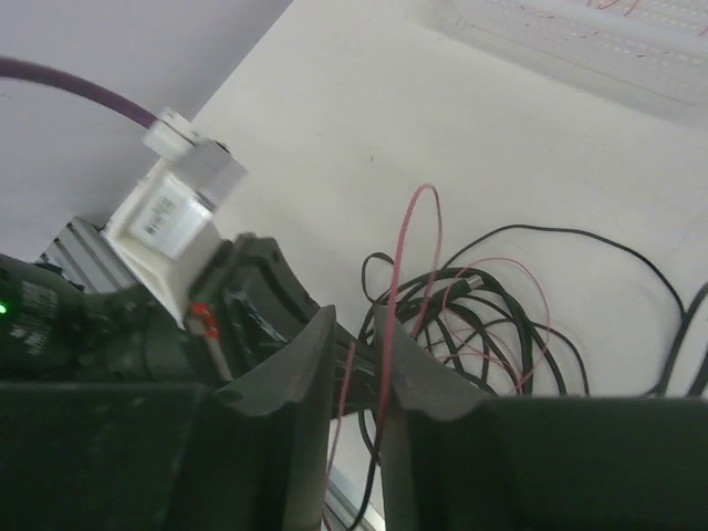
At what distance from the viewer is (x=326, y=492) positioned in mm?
395

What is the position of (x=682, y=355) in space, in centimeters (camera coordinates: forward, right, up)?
(34.3, 26.4, -7.3)

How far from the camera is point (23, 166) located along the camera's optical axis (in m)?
0.565

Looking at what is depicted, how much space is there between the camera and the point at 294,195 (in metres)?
0.520

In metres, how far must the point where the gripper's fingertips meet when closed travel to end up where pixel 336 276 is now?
0.315

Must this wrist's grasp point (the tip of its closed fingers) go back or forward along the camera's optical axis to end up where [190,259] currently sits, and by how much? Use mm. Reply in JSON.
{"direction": "forward", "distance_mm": 36}

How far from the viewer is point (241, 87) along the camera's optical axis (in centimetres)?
61.9

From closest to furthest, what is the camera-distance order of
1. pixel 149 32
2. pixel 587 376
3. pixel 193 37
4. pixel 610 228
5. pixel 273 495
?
pixel 273 495, pixel 587 376, pixel 610 228, pixel 149 32, pixel 193 37

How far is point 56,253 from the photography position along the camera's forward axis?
2.086 ft

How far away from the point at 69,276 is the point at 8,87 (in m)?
0.249

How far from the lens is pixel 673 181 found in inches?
15.29

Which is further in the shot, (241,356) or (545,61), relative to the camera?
(545,61)

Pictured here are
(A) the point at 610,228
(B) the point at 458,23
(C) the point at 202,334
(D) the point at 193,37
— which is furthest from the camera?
(D) the point at 193,37

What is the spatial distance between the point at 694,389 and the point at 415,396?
37.2cm

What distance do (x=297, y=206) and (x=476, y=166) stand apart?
0.210 meters

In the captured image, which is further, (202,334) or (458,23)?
(458,23)

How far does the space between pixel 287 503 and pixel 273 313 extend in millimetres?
139

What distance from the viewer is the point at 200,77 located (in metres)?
0.674

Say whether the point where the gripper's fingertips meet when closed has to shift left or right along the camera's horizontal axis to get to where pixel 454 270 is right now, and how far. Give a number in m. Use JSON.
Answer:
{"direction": "right", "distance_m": 0.097}

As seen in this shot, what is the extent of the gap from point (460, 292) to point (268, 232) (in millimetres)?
241

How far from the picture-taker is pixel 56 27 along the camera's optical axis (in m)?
0.508

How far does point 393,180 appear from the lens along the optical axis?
0.482 metres

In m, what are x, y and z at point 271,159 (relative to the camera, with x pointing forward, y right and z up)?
(0.552, -0.109, 0.138)

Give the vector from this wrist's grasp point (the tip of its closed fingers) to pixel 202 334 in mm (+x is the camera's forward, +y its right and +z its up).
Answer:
(36, -65, -12)

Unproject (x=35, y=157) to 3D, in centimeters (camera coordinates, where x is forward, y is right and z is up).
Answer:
(56.9, -43.0, 14.6)

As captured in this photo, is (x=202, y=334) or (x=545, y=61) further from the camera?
(x=545, y=61)

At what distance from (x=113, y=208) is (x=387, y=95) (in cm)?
48.1
